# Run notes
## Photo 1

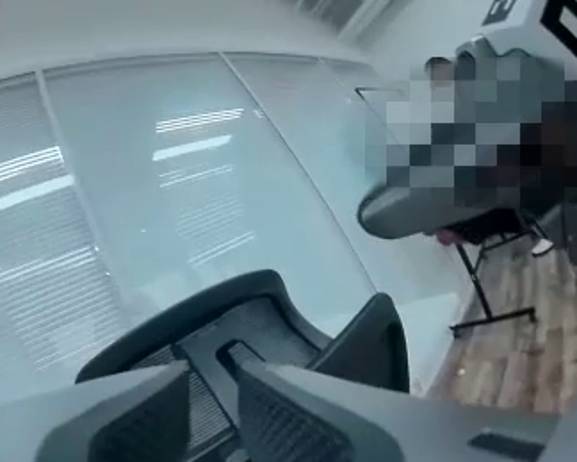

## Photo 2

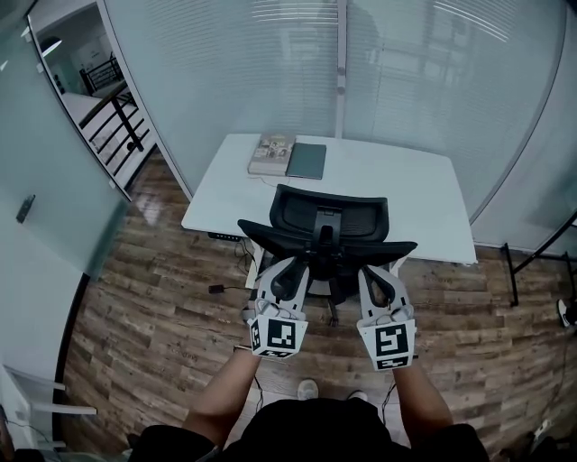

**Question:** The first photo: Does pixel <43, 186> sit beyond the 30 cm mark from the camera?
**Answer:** Yes

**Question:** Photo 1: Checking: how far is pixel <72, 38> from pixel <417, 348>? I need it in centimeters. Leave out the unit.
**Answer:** 258.2

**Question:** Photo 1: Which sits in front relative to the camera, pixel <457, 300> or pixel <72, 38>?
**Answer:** pixel <72, 38>

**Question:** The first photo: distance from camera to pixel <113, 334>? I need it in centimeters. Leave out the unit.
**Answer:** 70.9

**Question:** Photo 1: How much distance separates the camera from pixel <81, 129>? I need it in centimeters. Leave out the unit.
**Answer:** 85.3

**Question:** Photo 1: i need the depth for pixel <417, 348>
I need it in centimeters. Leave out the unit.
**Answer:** 147.7

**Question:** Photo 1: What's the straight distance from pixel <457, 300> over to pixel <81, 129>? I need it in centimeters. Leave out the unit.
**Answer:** 253.4

